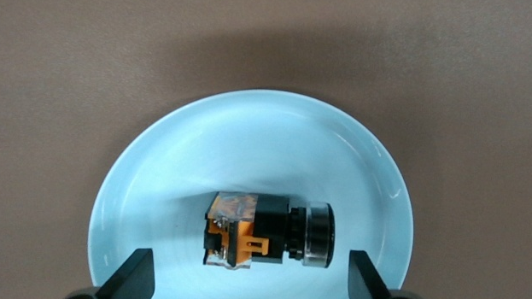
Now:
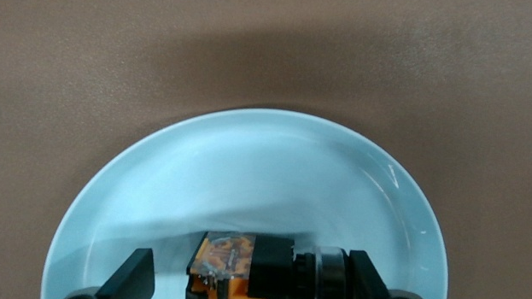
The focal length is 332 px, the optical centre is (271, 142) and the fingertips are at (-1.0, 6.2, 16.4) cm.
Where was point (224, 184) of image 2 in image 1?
[231, 152]
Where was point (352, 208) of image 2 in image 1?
[336, 172]
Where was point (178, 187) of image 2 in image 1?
[195, 155]
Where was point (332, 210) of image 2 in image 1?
[320, 174]
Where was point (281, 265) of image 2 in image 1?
[278, 213]
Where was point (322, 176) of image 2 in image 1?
[312, 146]
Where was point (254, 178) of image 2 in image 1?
[255, 148]
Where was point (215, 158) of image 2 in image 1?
[224, 132]
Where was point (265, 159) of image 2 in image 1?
[265, 132]
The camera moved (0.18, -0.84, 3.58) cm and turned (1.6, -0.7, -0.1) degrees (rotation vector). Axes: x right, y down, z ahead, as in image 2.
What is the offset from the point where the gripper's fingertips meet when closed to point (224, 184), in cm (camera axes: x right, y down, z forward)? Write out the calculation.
In image 1: (231, 152)
Lens distortion: small
Without the rotation = (231, 152) rotated by (-1.6, 0.7, 0.1) degrees = (235, 161)
Parallax in y = 161 - 184 = -23 px
Pixels from centre = 161 - 142 = 19 px
Depth = (focal length · move down - pixels from centre · move ahead) / parallax = (332 · (-0.84) - 19 · 3.58) / (-23) = (-278.88 - 68.02) / (-23) = -346.9 / (-23) = 15.1 cm
Right of the camera = (x - centre x) · depth / focal length = (224 - 271) · 15.1 / 332 = -2.1 cm
Down from the camera = (y - centre y) · depth / focal length = (184 - 142) · 15.1 / 332 = 1.9 cm
From the fingertips = (right, down, depth) - fingertips = (-2.1, 1.9, 15.1) - (-1.0, 6.2, 16.4) = (-1.1, -4.3, -1.3) cm
Would closing now pinch that exact spot? no
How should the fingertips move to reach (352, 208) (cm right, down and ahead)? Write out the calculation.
In image 1: (336, 172)
Lens distortion: small
Without the rotation = (336, 172) rotated by (-1.6, 0.7, 0.1) degrees = (340, 182)
Parallax in y = 182 - 208 = -26 px
Pixels from centre = 182 - 142 = 40 px
Depth = (focal length · move down - pixels from centre · move ahead) / parallax = (332 · (-0.84) - 40 · 3.58) / (-26) = (-278.88 - 143.2) / (-26) = -422.08 / (-26) = 16.2 cm
Right of the camera = (x - centre x) · depth / focal length = (352 - 271) · 16.2 / 332 = 4.0 cm
Down from the camera = (y - centre y) · depth / focal length = (208 - 142) · 16.2 / 332 = 3.2 cm
From the fingertips = (right, down, depth) - fingertips = (4.0, 3.2, 16.2) - (-1.0, 6.2, 16.4) = (5.0, -3.0, -0.2) cm
Would closing now pinch that exact spot? no
